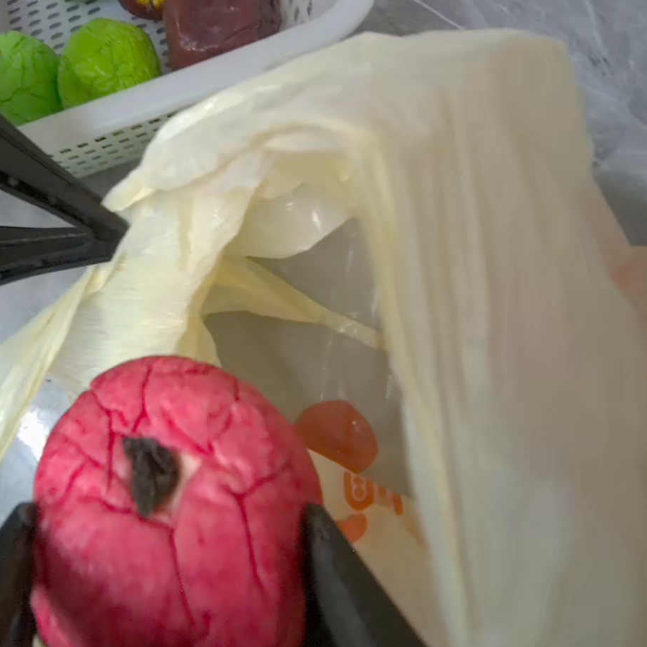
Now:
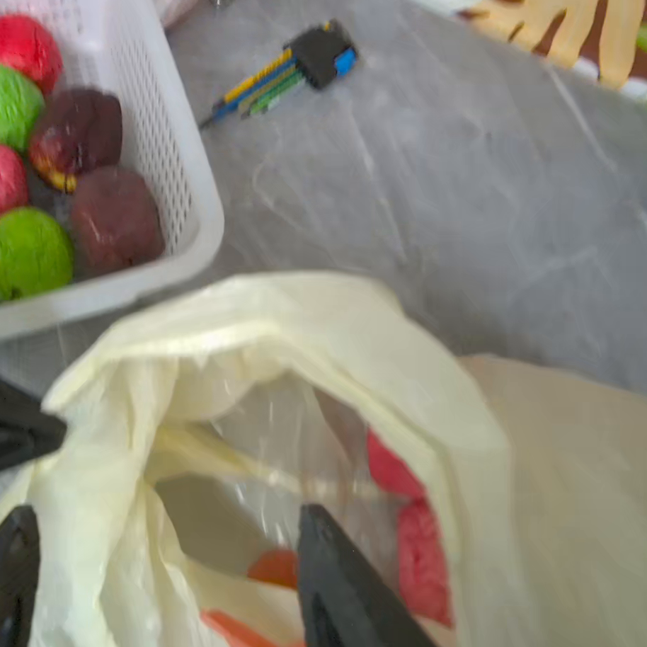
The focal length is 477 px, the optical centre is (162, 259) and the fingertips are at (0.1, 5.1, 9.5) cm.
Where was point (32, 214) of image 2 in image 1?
[114, 29]
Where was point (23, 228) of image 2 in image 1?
[104, 37]
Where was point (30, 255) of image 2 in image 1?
[112, 68]
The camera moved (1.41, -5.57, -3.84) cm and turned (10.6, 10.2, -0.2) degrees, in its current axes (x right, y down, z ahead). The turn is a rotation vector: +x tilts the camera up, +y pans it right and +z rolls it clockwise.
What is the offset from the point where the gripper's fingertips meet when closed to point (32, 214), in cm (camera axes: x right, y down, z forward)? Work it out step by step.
In image 1: (114, 29)
Lens distortion: small, but non-square pixels can throw off triangulation
Depth by eye: about 33.3 cm
Right of the camera = (x - centre x) * depth / focal length = (32 - 162) * 33.3 / 477 = -9.1 cm
Down from the camera = (y - centre y) * depth / focal length = (214 - 259) * 33.3 / 477 = -3.1 cm
Offset = (right, down, depth) - fingertips = (-9.1, -3.1, 33.3) - (0.1, 5.1, 9.5) = (-9.2, -8.2, 23.8) cm
Between the fingers? no
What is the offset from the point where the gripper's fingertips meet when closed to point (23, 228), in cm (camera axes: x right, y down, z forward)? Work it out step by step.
In image 1: (104, 37)
Lens distortion: small, but non-square pixels can throw off triangulation
Depth by eye: about 32.3 cm
Right of the camera = (x - centre x) * depth / focal length = (23 - 162) * 32.3 / 477 = -9.4 cm
Down from the camera = (y - centre y) * depth / focal length = (228 - 259) * 32.3 / 477 = -2.1 cm
Offset = (right, down, depth) - fingertips = (-9.4, -2.1, 32.3) - (0.1, 5.1, 9.5) = (-9.5, -7.2, 22.8) cm
Between the fingers? no
